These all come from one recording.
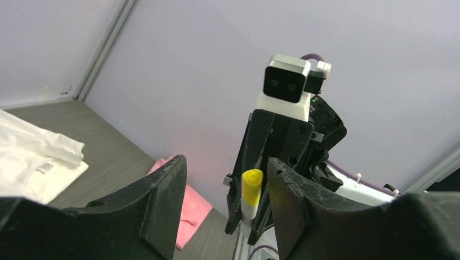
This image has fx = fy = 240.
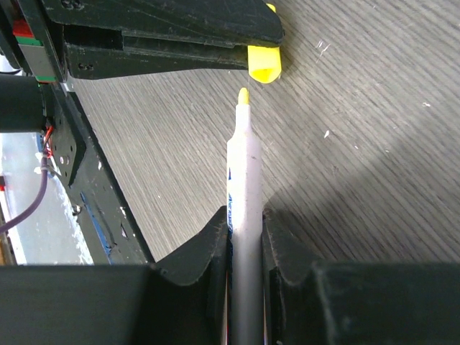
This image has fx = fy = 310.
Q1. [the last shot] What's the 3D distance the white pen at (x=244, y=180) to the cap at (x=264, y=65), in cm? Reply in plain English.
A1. Around 4.8 cm.

